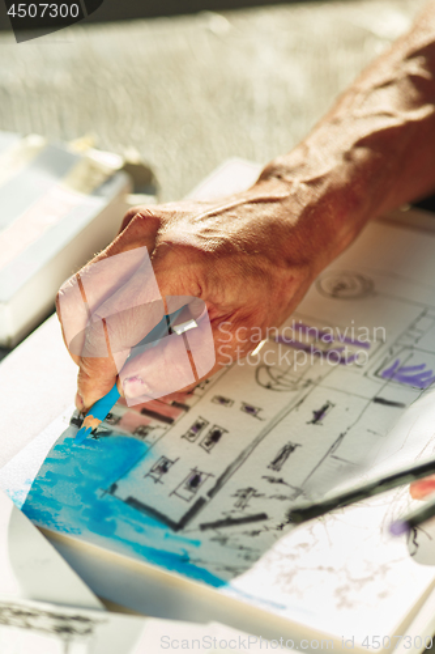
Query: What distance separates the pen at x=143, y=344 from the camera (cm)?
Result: About 47.5 cm from the camera.
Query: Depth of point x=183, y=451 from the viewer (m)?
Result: Its depth is about 0.468 m.
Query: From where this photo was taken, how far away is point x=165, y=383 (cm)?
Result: Close to 48.6 cm.
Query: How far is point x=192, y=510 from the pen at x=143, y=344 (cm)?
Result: Straight line: 8.5 cm.
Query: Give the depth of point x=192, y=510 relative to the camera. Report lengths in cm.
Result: That's 44.1 cm.
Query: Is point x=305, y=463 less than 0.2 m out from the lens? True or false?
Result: False
